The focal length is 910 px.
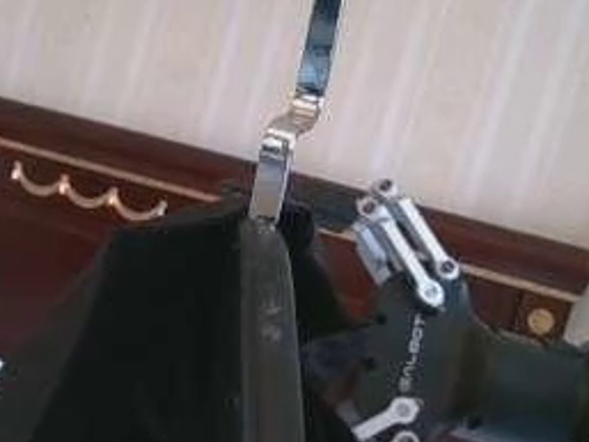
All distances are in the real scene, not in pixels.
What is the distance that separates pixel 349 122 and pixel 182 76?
35.8cm

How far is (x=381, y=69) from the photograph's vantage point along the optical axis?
181.7 centimetres

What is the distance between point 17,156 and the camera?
187.2 centimetres

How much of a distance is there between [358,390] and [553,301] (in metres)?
1.357

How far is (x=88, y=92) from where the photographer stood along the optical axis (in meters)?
1.916

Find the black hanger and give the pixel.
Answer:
(266, 349)

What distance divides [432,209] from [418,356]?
4.546 ft

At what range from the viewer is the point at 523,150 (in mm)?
1758

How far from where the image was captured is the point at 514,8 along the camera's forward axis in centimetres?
178.5

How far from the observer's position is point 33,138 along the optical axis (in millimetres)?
1865

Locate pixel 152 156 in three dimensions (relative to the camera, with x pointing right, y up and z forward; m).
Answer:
(-0.287, 0.127, 1.824)

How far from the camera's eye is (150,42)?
1.903m

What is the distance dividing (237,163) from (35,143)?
16.93 inches

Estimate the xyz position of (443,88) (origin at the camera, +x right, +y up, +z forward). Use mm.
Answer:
(279, 247, 1795)

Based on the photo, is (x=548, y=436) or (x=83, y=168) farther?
(x=83, y=168)

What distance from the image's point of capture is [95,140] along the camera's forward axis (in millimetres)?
1846
